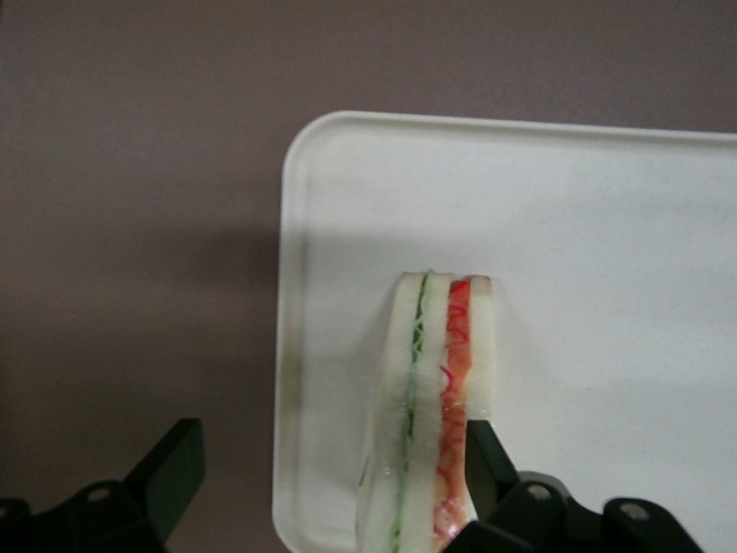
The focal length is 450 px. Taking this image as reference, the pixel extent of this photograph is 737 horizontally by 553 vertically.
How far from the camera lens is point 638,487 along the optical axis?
255mm

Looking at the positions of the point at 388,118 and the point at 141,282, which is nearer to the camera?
the point at 388,118

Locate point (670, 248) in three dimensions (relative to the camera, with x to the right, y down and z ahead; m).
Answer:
(0.156, -0.018, 0.231)

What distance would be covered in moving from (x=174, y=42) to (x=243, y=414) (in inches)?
8.57

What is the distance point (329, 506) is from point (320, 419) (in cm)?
5.8

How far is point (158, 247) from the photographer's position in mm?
264

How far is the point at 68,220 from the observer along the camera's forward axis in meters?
0.267

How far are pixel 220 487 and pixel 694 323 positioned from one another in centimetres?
29.7

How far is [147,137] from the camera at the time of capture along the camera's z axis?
253 mm

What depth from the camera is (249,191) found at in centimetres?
25.2

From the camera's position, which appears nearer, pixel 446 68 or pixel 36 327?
pixel 446 68

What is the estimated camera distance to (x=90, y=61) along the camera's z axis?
0.249m

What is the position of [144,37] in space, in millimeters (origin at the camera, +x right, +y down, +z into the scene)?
(-124, -134, 243)

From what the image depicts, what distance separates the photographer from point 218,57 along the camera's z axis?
0.240m

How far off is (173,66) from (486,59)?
0.553 ft

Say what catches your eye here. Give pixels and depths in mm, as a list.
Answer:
- tray (600, 230): 233 mm
- brown tablecloth (138, 172): 257 mm
- sandwich (435, 404): 196 mm

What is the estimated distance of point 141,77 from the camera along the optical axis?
24.7 cm

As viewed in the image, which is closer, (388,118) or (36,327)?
(388,118)
